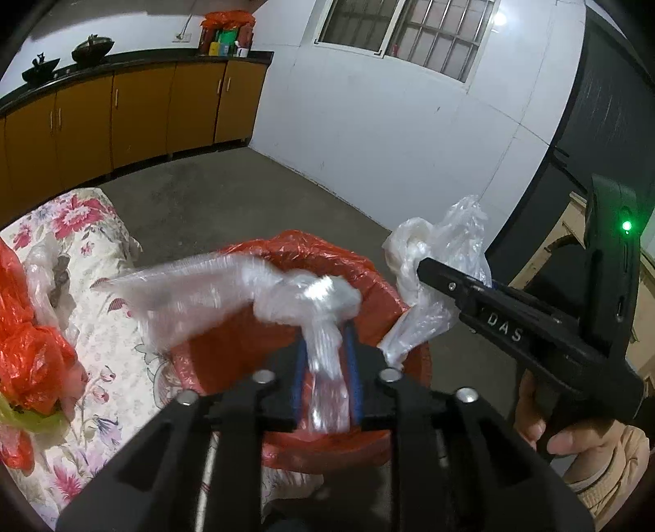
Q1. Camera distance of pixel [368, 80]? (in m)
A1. 1.14m

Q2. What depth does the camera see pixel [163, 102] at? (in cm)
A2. 108cm

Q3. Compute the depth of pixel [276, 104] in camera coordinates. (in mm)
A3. 1577mm

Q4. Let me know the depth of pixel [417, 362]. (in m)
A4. 0.26m

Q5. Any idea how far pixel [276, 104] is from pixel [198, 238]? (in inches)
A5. 49in

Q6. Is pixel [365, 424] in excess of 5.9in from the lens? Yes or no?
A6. no

